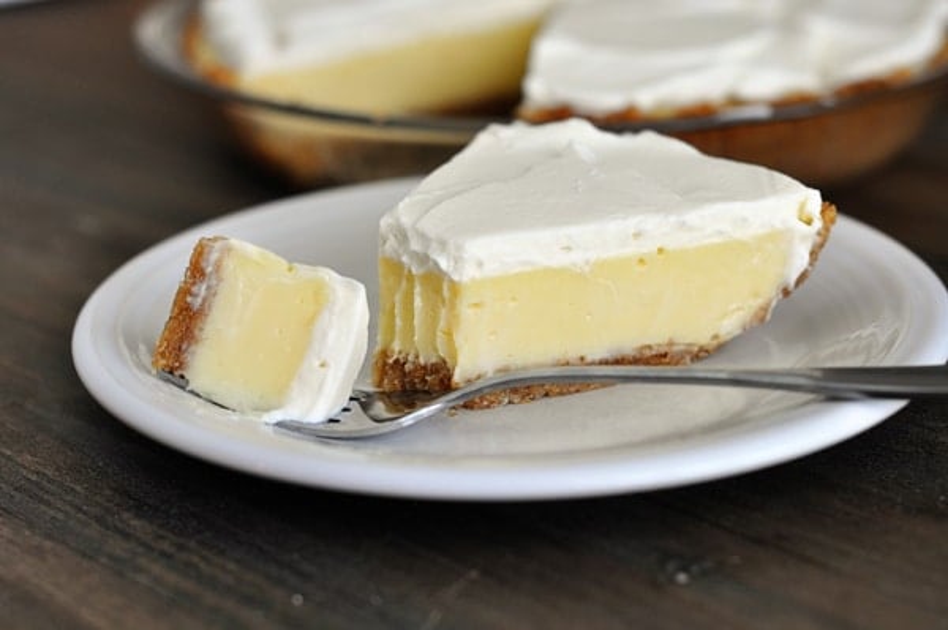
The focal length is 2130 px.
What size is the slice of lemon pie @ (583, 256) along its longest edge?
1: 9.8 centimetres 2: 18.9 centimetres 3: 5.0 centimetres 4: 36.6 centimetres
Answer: 1
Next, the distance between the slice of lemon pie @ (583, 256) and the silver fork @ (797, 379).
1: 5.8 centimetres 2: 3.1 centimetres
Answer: 1
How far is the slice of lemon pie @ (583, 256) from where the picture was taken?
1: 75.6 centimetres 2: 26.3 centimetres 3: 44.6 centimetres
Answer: 3
